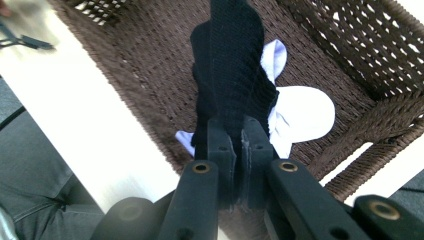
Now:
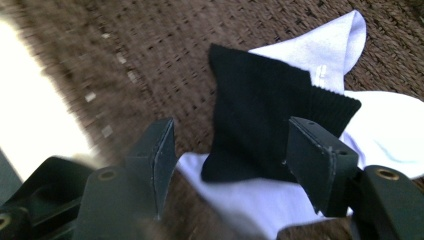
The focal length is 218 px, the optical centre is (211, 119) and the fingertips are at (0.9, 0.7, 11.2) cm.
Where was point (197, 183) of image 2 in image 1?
[188, 146]
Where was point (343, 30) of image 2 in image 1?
[270, 51]
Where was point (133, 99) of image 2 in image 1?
[147, 98]
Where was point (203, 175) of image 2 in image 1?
[191, 143]
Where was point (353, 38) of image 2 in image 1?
[278, 55]
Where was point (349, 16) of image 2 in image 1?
[272, 43]
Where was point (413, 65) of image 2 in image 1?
[316, 69]
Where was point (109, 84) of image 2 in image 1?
[134, 89]
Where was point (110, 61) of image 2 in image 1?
[131, 77]
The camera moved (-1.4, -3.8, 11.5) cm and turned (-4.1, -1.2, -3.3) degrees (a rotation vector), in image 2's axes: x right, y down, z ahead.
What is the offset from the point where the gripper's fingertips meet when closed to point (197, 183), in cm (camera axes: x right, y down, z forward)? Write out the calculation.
Match in image 1: (188, 146)
Lens distortion: small
Without the rotation = (188, 146) rotated by (4.1, 1.2, 3.3) degrees = (192, 129)
Parallax in y = 129 - 183 = -54 px
Pixels from centre = 129 - 119 = 10 px
Depth = (focal length * move down - pixels from centre * move ahead) / parallax = (218 * (-3.8) - 10 * 11.5) / (-54) = (-828.4 - 115) / (-54) = -943.4 / (-54) = 17.5 cm
Right of the camera = (x - centre x) * depth / focal length = (197 - 211) * 17.5 / 218 = -1.1 cm
Down from the camera = (y - centre y) * depth / focal length = (183 - 119) * 17.5 / 218 = 5.1 cm
Offset = (right, down, depth) - fingertips = (-1.1, 5.1, 17.5) - (0.9, 0.7, 11.2) = (-2.0, 4.4, 6.3) cm
Between the fingers? no
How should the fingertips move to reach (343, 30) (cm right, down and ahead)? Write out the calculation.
Match in image 1: (270, 51)
Lens distortion: small
Without the rotation = (270, 51) rotated by (4.1, 1.2, 3.3) degrees = (281, 37)
Parallax in x = 281 - 343 = -62 px
Pixels from centre = 281 - 211 = 70 px
Depth = (focal length * move right - pixels from centre * move ahead) / parallax = (218 * (-1.4) - 70 * 11.5) / (-62) = (-305.2 - 805) / (-62) = -1110.2 / (-62) = 17.9 cm
Right of the camera = (x - centre x) * depth / focal length = (343 - 211) * 17.9 / 218 = 10.8 cm
Down from the camera = (y - centre y) * depth / focal length = (30 - 119) * 17.9 / 218 = -7.3 cm
Offset = (right, down, depth) - fingertips = (10.8, -7.3, 17.9) - (0.9, 0.7, 11.2) = (9.9, -8.0, 6.7) cm
Between the fingers? no
